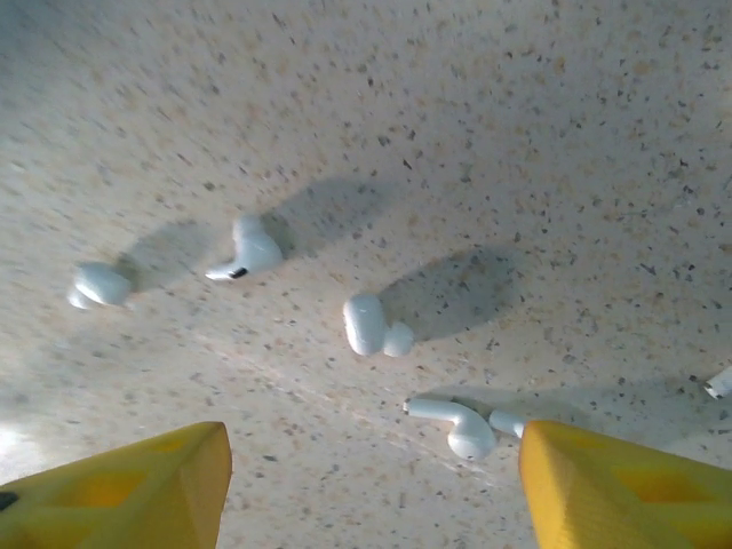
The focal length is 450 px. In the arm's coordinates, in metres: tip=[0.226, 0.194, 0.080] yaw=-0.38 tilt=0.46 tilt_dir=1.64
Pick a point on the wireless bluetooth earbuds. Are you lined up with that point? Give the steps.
Wireless bluetooth earbuds: at (372, 326)
Where the gripper would land: (414, 365)
Gap right in the picture ~ -0.014 m
Gap up in the picture ~ 0.016 m
Picture right, in the arm's axes = (cos(yaw), sin(yaw)) = (cos(-0.38), sin(-0.38)) = (0.929, -0.371)
Picture up, in the arm's axes = (-sin(yaw), cos(yaw)) = (0.371, 0.929)
Move = gap right * picture right + gap up * picture up = -0.014 * (0.929, -0.371) + 0.016 * (0.371, 0.929) = (-0.007, 0.020) m
New position = tip + move = (0.226, 0.194) + (-0.007, 0.020) = (0.219, 0.214) m
Distance to move = sqrt((-0.007)**2 + 0.020**2) = 0.021 m
Lined up (within 0.02 m)? 0.021 >= 0.02, so no
